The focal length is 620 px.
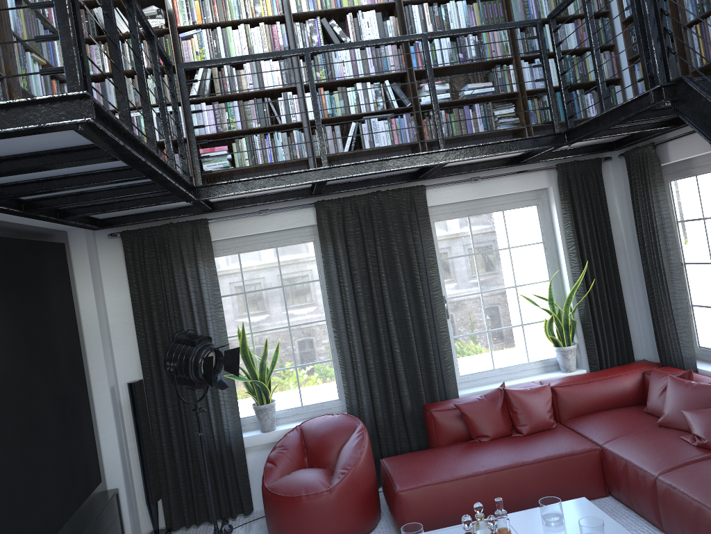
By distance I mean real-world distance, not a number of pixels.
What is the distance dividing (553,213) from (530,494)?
7.91 ft

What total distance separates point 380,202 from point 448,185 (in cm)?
63

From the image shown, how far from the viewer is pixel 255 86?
4.83 meters

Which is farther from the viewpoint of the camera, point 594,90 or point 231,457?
point 594,90

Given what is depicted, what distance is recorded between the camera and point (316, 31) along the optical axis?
193 inches

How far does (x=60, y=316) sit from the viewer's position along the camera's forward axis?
4224 mm

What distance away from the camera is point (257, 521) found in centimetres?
474

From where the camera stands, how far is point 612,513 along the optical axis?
3938 mm

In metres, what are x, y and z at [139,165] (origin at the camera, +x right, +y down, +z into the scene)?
(-0.93, -0.33, 2.65)

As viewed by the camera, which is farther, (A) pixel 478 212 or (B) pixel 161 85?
(A) pixel 478 212

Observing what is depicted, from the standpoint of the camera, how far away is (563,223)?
535 cm

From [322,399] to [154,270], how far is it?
5.73ft

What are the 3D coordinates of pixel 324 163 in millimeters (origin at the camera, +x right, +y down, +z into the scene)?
(-210, -534, 4191)

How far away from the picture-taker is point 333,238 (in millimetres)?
5009

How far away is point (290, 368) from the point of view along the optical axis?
5161 mm

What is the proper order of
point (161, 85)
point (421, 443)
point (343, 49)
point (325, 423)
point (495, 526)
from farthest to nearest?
point (421, 443), point (325, 423), point (343, 49), point (161, 85), point (495, 526)

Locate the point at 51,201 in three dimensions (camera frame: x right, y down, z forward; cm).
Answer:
(-172, -23, 348)

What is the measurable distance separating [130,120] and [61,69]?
63cm

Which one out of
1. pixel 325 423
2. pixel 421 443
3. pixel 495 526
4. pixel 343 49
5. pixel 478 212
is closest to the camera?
pixel 495 526

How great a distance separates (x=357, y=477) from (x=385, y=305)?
138cm

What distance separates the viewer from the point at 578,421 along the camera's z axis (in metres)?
4.73

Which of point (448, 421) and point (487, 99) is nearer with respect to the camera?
point (448, 421)

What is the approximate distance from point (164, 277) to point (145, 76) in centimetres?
220
